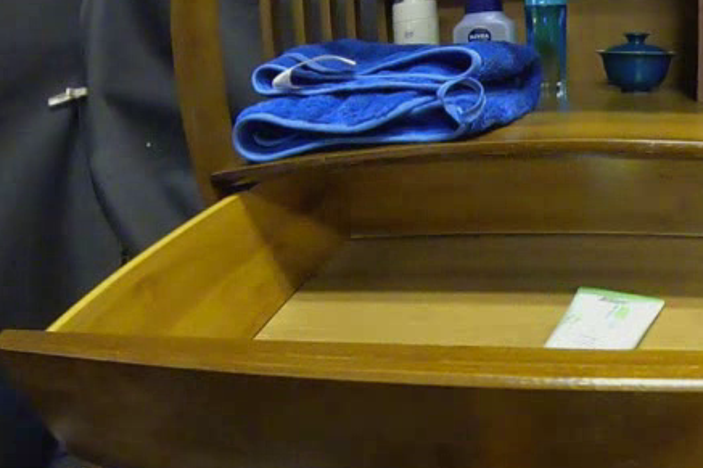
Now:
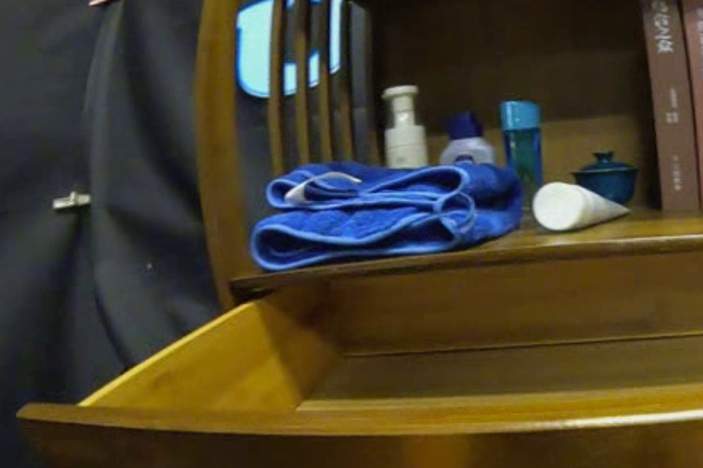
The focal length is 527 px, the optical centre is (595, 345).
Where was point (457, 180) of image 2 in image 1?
[467, 62]
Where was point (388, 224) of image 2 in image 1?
[385, 110]
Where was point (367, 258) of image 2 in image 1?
[361, 146]
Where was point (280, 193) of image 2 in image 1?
[267, 79]
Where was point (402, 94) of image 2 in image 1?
out of view
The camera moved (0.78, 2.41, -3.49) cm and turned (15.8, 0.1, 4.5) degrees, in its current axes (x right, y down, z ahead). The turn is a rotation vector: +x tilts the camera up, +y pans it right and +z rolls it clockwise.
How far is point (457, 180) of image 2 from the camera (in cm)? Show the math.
Same point in image 1: (467, 62)
Lens distortion: too large to triangulate
Estimated depth ≈ 33.9 cm
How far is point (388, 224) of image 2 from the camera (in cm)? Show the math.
Same point in image 1: (385, 110)
Lens distortion: too large to triangulate
Estimated depth ≈ 31.4 cm
